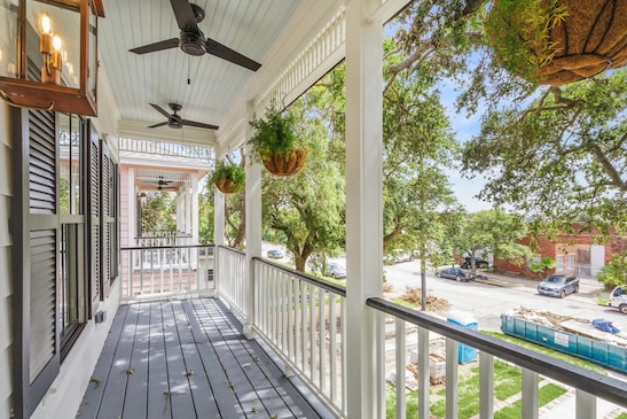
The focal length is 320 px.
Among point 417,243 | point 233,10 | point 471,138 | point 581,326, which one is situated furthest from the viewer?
point 233,10

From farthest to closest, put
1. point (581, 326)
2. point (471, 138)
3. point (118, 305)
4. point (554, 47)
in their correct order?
1. point (118, 305)
2. point (471, 138)
3. point (581, 326)
4. point (554, 47)

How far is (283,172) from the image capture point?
2563 millimetres

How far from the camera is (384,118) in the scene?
234 centimetres

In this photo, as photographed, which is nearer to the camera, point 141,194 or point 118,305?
point 118,305

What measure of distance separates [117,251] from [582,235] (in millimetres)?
4924

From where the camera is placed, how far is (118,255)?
15.0 feet

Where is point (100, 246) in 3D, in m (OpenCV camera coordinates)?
(-2.04, 0.35, 3.10)

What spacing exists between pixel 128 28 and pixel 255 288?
2711mm

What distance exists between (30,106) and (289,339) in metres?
2.39

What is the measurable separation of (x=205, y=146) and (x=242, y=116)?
1.89 meters

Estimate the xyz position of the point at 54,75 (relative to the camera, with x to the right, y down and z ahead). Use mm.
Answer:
(-798, -411, 1016)

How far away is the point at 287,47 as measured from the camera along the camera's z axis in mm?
2782

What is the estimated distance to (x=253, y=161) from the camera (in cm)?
320

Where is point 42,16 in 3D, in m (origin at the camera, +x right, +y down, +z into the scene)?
(-0.85, -0.60, 1.05)

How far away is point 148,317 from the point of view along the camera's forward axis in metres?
4.47

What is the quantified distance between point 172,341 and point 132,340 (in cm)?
47

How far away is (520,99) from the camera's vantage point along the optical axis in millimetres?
1291

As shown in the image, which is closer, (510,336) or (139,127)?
(510,336)

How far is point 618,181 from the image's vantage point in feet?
3.27

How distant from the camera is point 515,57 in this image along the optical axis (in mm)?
883

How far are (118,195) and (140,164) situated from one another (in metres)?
3.12

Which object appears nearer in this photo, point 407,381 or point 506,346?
point 506,346
